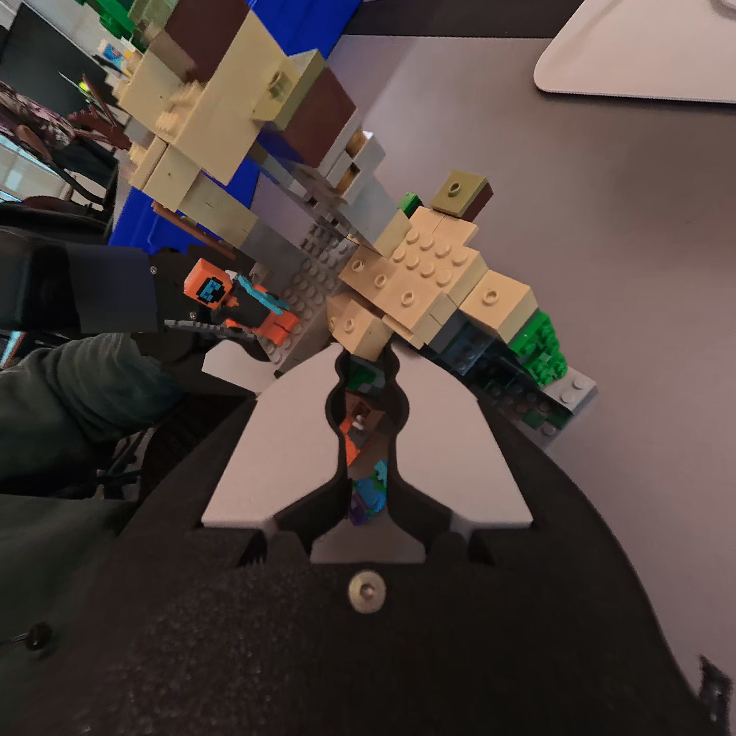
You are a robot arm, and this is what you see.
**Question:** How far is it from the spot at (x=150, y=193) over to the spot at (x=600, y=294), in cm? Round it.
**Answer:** 20 centimeters

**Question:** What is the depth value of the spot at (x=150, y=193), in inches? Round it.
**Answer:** 4 inches

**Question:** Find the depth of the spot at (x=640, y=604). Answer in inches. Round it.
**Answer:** 2 inches

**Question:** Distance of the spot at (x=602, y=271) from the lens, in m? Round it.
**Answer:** 0.16 meters

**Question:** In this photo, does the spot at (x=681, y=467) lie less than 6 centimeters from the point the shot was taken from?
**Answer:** no

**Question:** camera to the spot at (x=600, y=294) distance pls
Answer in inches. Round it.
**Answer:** 6 inches

